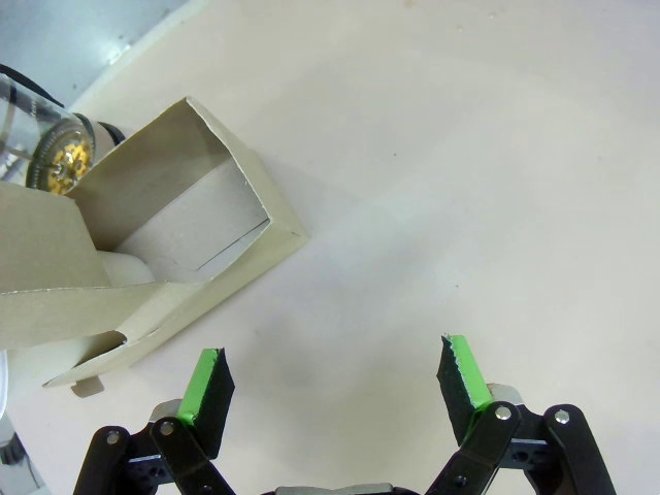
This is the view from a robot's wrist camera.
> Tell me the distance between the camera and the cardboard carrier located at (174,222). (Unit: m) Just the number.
0.26
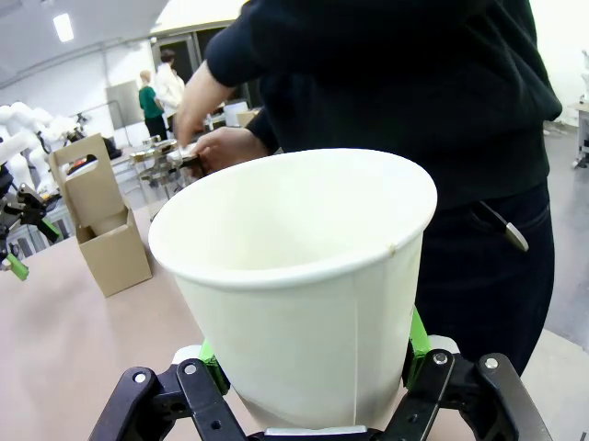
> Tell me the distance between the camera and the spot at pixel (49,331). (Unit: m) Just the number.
0.37
